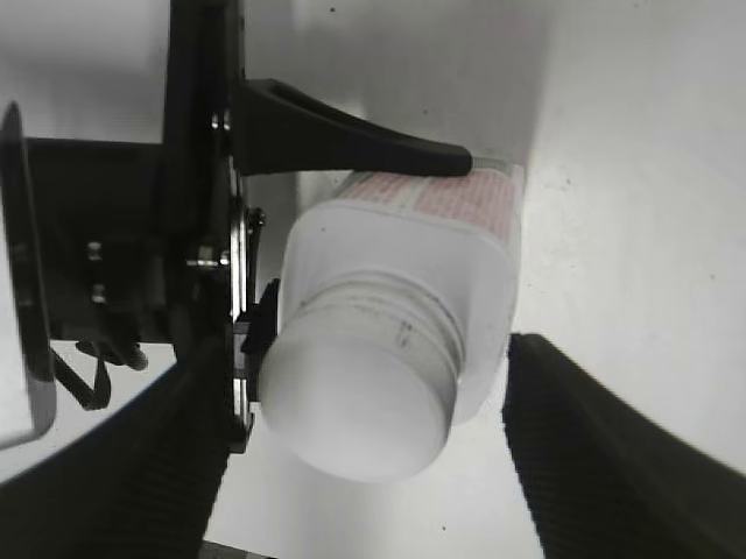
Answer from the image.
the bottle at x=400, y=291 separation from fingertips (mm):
21
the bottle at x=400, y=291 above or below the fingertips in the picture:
above
